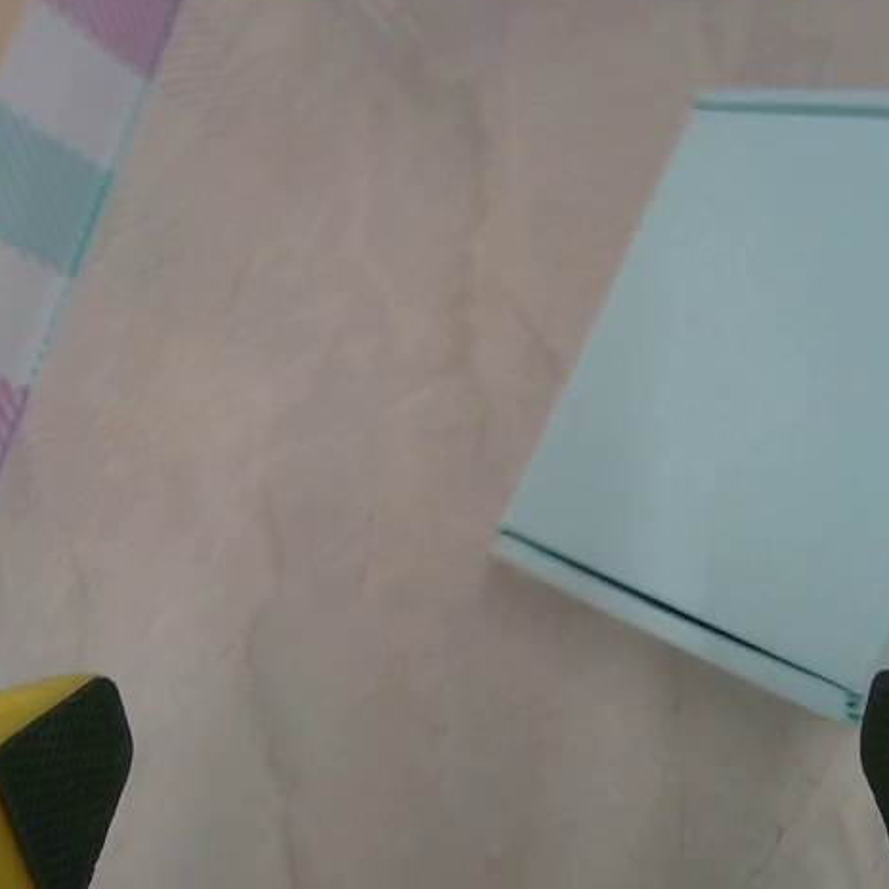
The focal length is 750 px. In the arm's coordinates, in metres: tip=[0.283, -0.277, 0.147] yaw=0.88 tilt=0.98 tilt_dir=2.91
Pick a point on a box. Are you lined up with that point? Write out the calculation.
Box: pixel (761, 473)
Where the gripper would land if it went straight down: (778, 725)
Offset right in the picture ≈ 0.015 m, ignoring height (the point only appears left of the landing spot because of the viewpoint)
Offset up in the picture ≈ 0.056 m
Picture right, in the arm's axes = (cos(yaw), sin(yaw)) = (cos(0.88), sin(0.88)) = (0.637, 0.771)
Picture up, in the arm's axes = (-sin(yaw), cos(yaw)) = (-0.771, 0.637)
Move = offset right · picture right + offset up · picture up = 0.015 · (0.637, 0.771) + 0.056 · (-0.771, 0.637) = (-0.034, 0.047) m
Goal = tip + move = (0.283, -0.277) + (-0.034, 0.047) = (0.249, -0.230) m
Length of the move = √((-0.034)² + 0.047²) = 0.058 m
Lined up (within 0.02 m)? 0.058 ≥ 0.02, so no
